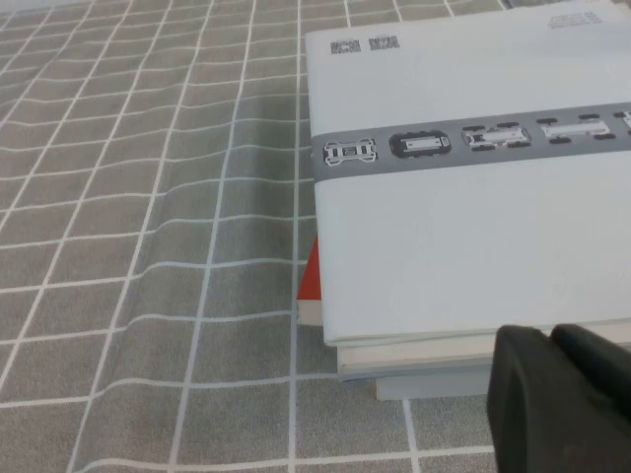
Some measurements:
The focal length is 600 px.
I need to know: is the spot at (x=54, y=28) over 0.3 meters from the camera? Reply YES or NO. YES
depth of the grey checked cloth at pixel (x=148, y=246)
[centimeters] approximately 35.6 centimeters
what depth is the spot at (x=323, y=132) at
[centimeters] approximately 32.0 centimeters
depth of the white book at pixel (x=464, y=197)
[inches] approximately 10.5 inches
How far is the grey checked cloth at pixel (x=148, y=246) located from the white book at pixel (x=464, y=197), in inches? approximately 7.4 inches
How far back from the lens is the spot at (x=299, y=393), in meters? approximately 0.264 meters
